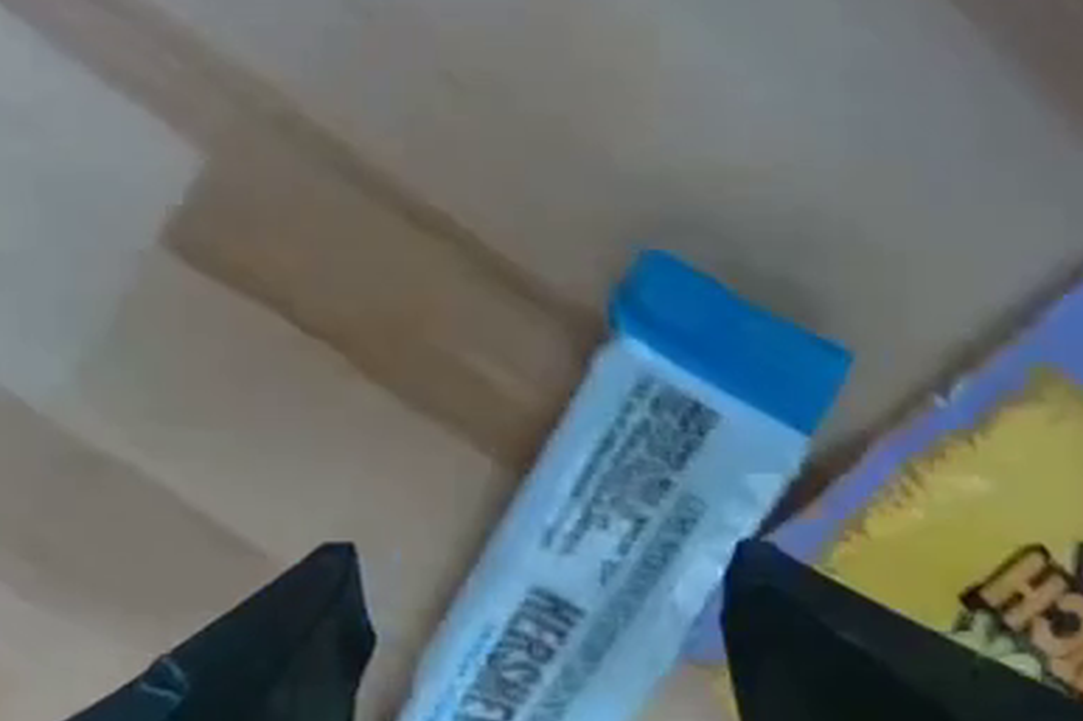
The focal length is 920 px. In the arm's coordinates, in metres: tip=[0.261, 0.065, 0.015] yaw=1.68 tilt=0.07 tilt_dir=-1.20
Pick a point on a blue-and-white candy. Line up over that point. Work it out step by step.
Blue-and-white candy: at (590, 582)
Going straight down, the gripper lands at: (561, 533)
Error right in the image ≈ 0.004 m
Error up in the image ≈ -0.008 m
Image right, in the arm's axes = (cos(yaw), sin(yaw)) = (cos(1.68), sin(1.68)) = (-0.109, 0.994)
Image up, in the arm's axes = (-sin(yaw), cos(yaw)) = (-0.994, -0.109)
Move = error right × image right + error up × image up = 0.004 × (-0.109, 0.994) + (-0.008) × (-0.994, -0.109) = (0.008, 0.005) m
Goal = tip + move = (0.261, 0.065) + (0.008, 0.005) = (0.269, 0.070) m
Distance to move = √(0.008² + 0.005²) = 0.009 m
Lined up to begin with (within 0.02 m)? 0.009 < 0.02, so yes
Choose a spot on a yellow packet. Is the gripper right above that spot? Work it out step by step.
Yellow packet: at (1070, 554)
Going straight down, the gripper lands at: (561, 533)
Error right in the image ≈ 0.072 m
Error up in the image ≈ -0.006 m
Image right, in the arm's axes = (cos(yaw), sin(yaw)) = (cos(1.68), sin(1.68)) = (-0.109, 0.994)
Image up, in the arm's axes = (-sin(yaw), cos(yaw)) = (-0.994, -0.109)
Move = error right × image right + error up × image up = 0.072 × (-0.109, 0.994) + (-0.006) × (-0.994, -0.109) = (-0.002, 0.072) m
Goal = tip + move = (0.261, 0.065) + (-0.002, 0.072) = (0.259, 0.137) m
Distance to move = √((-0.002)² + 0.072²) = 0.072 m
Lined up (within 0.02 m)? 0.072 ≥ 0.02, so no
